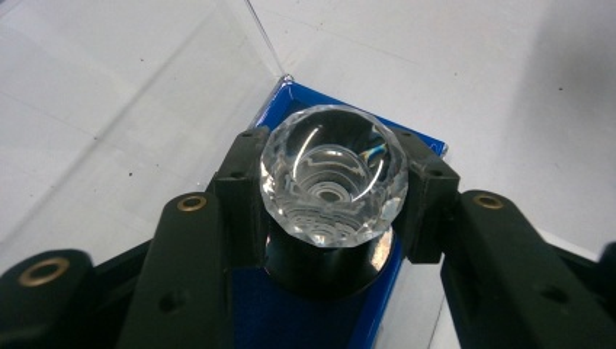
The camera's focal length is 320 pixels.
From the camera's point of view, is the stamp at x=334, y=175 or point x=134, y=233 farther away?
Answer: Point x=134, y=233.
